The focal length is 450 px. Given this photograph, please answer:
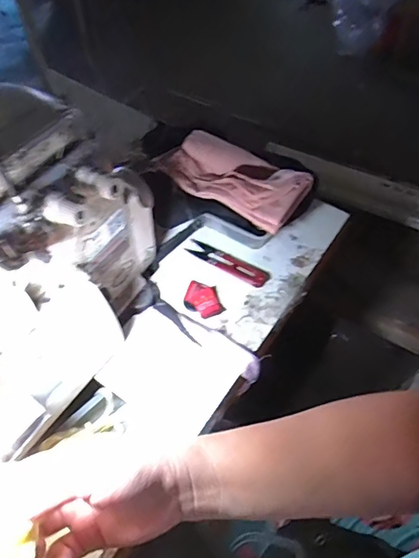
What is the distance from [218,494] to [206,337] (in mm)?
189

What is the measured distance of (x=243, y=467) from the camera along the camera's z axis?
0.969 ft

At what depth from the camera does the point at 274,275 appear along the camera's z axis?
0.519m

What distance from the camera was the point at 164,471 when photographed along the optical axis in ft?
0.937

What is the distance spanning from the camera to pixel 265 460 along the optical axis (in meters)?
0.299

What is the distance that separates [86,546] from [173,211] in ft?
1.153

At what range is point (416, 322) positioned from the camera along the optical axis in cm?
73.9

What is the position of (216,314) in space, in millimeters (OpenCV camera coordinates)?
(8, 39, 487)

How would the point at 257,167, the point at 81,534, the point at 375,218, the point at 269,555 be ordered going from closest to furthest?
the point at 81,534 < the point at 269,555 < the point at 257,167 < the point at 375,218

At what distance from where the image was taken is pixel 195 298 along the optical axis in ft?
1.626

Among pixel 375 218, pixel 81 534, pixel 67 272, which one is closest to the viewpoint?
pixel 81 534

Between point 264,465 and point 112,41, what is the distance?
84.2 cm

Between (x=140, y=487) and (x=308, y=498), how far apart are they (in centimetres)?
11.7

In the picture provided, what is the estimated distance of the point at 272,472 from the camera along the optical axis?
29.8cm

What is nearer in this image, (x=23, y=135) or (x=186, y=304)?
(x=23, y=135)

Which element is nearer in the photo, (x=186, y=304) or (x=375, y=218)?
(x=186, y=304)

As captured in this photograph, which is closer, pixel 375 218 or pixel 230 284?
pixel 230 284

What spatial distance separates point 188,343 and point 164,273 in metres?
0.096

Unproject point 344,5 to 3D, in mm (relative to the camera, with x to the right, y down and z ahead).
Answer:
(626, -1265, 2091)

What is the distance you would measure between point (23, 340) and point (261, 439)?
0.197 m

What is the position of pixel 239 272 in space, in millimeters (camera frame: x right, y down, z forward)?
(34, -8, 518)

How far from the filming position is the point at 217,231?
551 millimetres

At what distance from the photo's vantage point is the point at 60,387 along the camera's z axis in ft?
1.300
